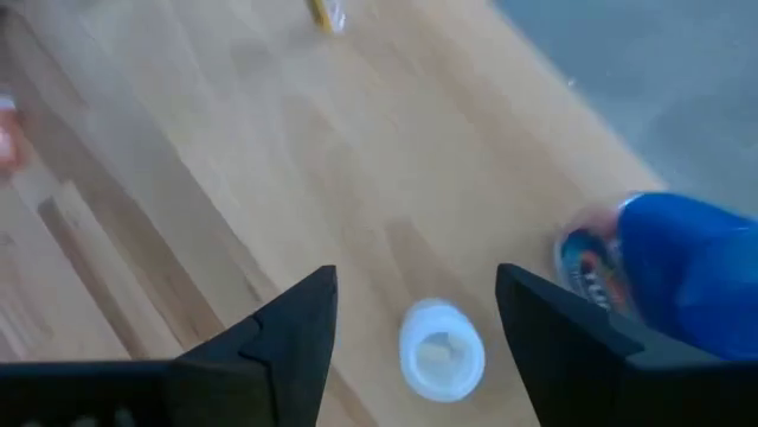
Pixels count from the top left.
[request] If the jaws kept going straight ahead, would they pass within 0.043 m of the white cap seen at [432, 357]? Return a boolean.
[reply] false
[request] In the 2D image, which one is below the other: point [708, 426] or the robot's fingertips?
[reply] point [708, 426]
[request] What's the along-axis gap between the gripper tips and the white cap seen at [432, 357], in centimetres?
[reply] 6.4 cm
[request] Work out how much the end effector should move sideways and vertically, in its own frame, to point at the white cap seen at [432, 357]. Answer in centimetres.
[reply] 1.4 cm right, then 8.4 cm down
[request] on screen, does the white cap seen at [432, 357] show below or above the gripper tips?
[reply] below
